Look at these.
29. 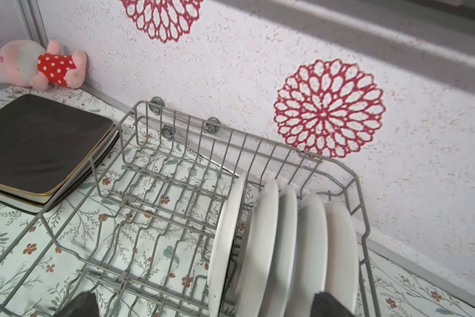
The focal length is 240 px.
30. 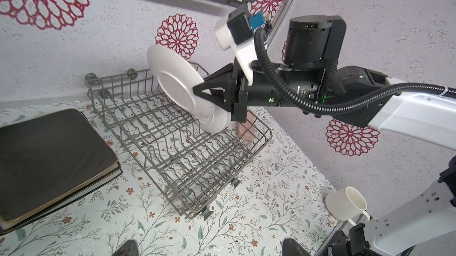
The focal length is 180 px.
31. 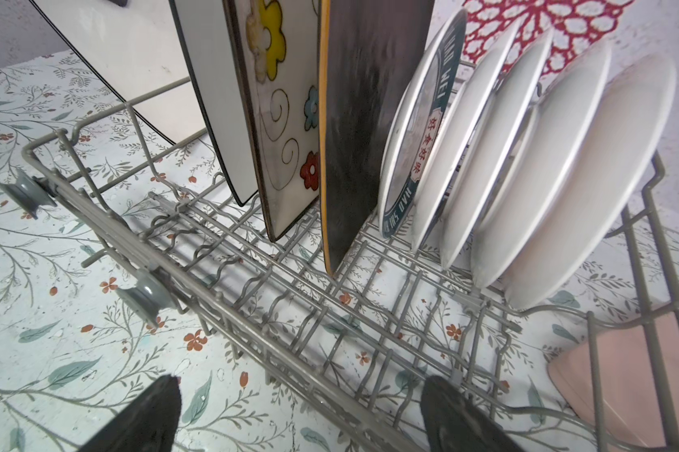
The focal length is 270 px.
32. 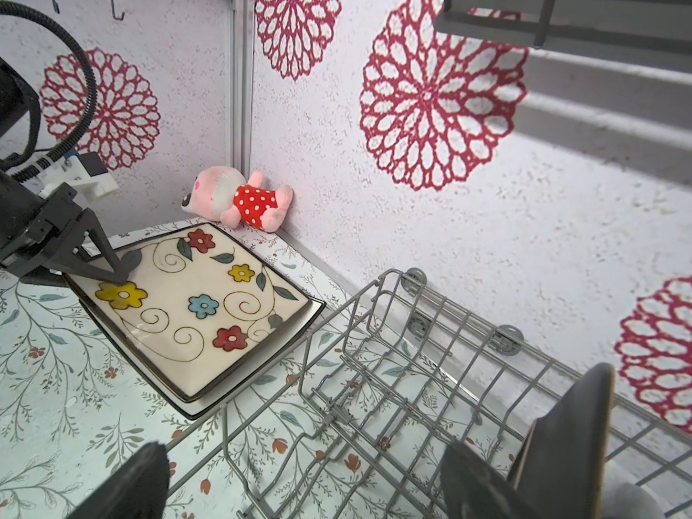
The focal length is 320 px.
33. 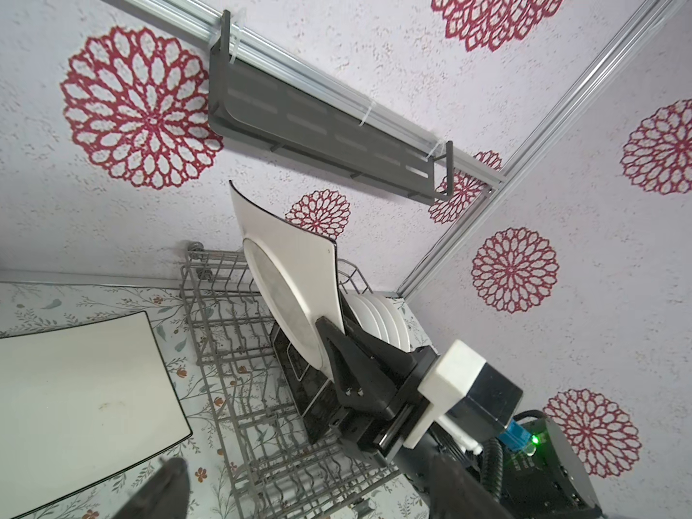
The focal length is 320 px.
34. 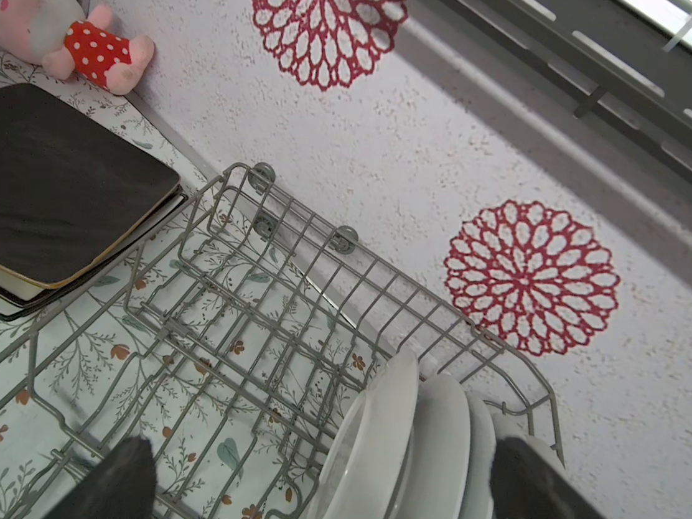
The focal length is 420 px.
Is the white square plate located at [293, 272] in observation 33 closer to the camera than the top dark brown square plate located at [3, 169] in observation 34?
yes
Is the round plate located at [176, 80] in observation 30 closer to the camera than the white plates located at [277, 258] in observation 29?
no
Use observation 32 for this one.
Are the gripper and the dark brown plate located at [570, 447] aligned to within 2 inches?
no
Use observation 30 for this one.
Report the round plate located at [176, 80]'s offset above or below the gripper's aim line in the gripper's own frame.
up 1.8 inches
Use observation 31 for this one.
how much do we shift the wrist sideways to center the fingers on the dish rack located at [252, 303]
left 1.6 inches
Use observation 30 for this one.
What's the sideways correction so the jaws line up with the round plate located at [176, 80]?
left 2.6 inches
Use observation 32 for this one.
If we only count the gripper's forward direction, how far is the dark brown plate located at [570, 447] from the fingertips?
1.2 inches
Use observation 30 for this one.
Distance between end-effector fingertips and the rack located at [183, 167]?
17.5 inches
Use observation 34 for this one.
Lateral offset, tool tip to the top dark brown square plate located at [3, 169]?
left 11.3 inches
